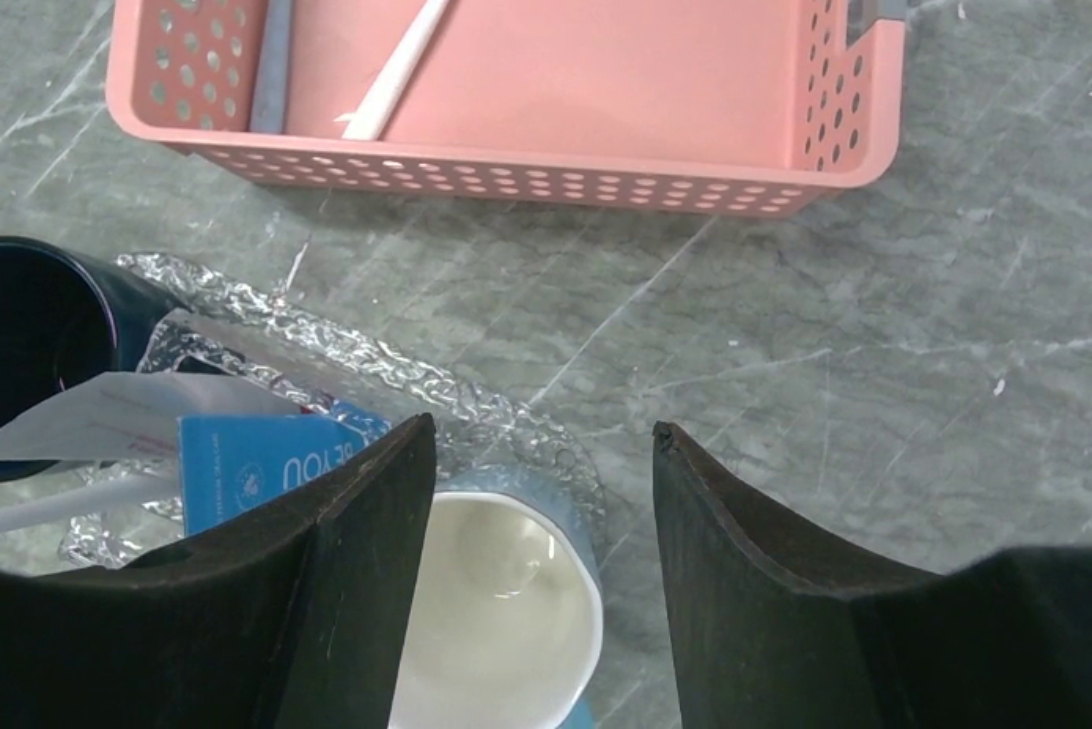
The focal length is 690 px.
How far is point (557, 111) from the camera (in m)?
0.335
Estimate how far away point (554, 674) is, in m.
0.228
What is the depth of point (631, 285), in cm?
33.1
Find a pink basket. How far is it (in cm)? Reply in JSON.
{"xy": [680, 92], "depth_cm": 33.4}
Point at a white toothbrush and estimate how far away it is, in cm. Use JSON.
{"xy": [375, 111], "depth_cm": 33.1}
